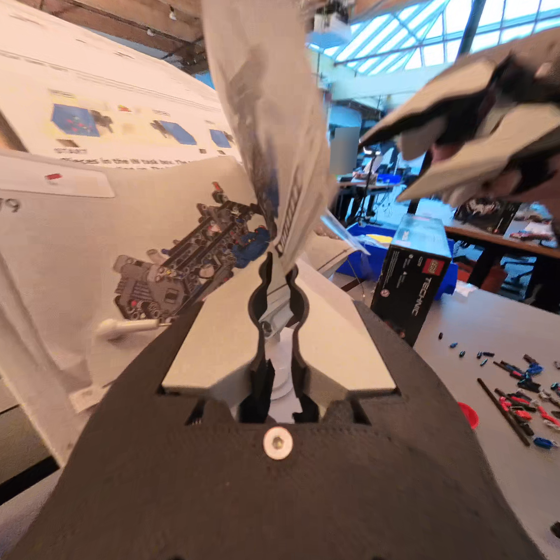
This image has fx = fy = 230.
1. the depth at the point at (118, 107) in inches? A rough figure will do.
7
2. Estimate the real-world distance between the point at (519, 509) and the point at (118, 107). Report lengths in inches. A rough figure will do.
20
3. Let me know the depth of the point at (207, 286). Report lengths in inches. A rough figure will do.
6
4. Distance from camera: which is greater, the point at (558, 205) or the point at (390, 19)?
point at (390, 19)
